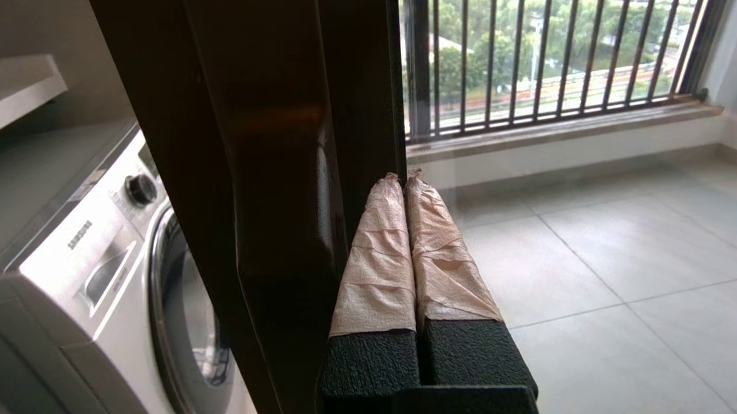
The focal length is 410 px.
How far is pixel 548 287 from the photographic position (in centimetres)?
161.0

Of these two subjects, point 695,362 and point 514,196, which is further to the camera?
point 514,196

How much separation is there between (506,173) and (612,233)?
1.892ft

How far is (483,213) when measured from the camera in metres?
2.083

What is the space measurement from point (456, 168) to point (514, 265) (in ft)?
2.022

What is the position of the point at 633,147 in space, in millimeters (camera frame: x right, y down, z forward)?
(1420, -319, 2197)

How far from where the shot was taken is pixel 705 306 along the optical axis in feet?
4.805

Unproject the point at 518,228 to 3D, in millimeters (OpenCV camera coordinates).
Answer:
(713, 105, 1952)

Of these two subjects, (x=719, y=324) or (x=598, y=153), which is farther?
(x=598, y=153)

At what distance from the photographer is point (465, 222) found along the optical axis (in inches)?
79.36

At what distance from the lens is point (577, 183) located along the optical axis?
7.371 feet

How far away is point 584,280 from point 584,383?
50.8 centimetres

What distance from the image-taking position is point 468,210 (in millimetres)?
2114

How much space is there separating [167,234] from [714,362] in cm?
159.9

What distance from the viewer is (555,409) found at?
117.1 cm

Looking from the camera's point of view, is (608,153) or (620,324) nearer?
(620,324)

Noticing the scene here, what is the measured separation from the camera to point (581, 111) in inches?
88.98

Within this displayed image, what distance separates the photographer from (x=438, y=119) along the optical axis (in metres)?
2.158

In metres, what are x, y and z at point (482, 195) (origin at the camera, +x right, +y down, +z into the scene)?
(0.615, -0.060, 2.216)

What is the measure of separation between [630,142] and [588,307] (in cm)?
114.4

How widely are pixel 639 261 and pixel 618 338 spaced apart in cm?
48.8
